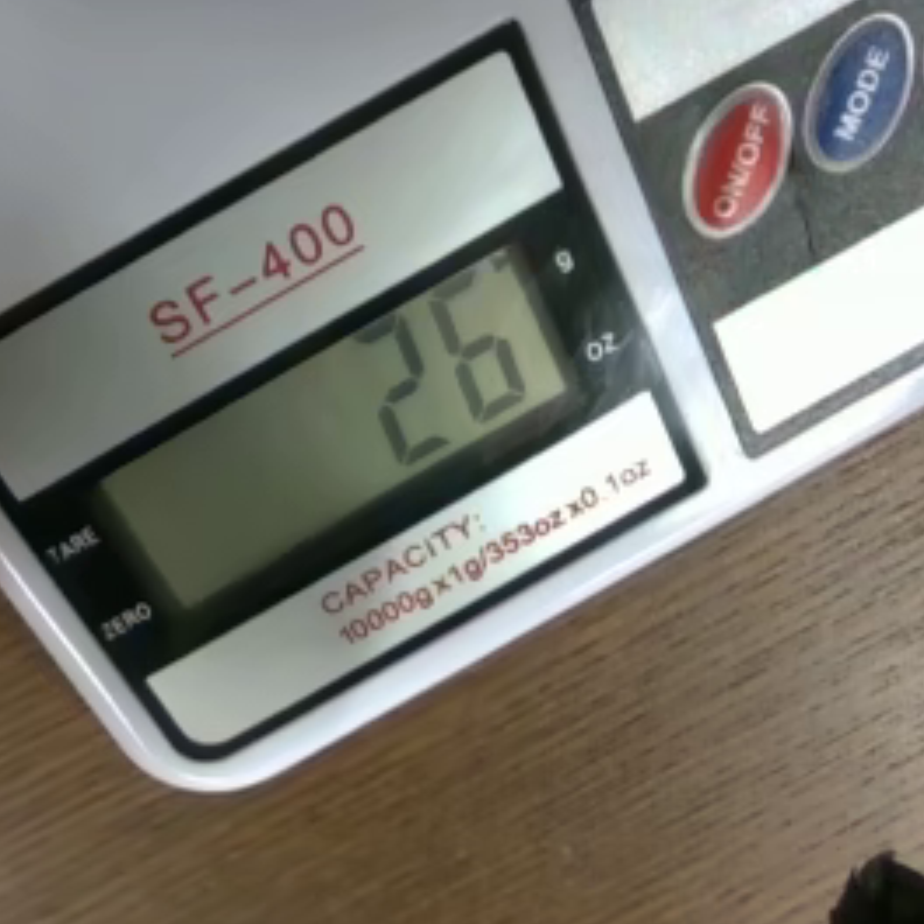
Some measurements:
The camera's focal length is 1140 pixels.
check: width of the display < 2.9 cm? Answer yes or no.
yes
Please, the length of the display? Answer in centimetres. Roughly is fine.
5 cm
